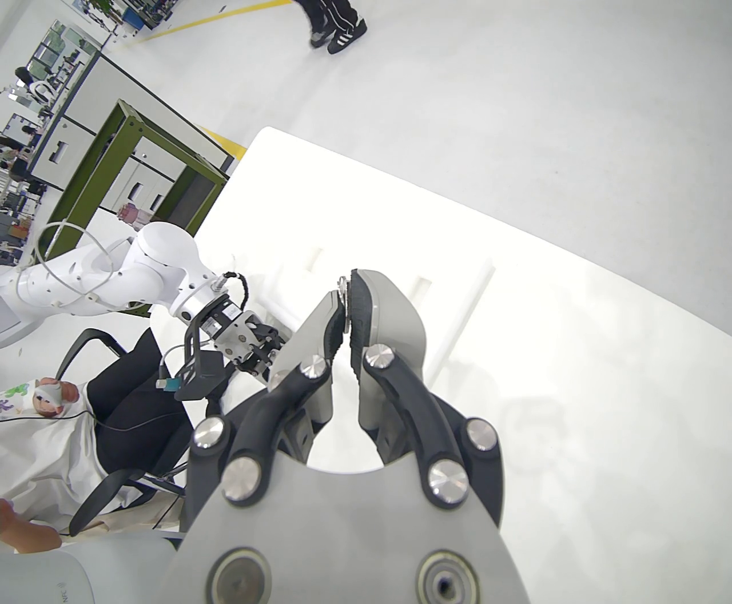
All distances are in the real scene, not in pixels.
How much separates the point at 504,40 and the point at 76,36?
20.773 feet

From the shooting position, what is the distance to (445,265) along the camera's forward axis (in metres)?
0.325

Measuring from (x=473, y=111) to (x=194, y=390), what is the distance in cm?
135.2

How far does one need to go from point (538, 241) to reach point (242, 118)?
2.439 meters

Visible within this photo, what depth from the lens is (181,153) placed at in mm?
879

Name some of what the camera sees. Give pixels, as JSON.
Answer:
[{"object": "small metal key", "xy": [341, 283]}]

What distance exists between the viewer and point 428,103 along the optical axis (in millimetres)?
1212

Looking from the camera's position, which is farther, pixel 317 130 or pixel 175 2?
pixel 175 2

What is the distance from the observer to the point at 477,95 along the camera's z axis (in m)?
1.094

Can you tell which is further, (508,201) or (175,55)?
(175,55)

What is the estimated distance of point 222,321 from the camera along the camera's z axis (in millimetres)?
371

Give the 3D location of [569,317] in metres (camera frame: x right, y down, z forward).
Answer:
(0.228, 0.025, 0.270)

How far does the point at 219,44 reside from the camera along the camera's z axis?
2.868m

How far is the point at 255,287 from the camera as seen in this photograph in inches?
20.93

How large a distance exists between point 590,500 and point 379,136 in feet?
4.747

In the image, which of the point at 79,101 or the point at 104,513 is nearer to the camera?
the point at 104,513

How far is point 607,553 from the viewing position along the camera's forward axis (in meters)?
0.211

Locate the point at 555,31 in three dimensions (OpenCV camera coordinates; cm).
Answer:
(84.4, -107.5, 98.4)
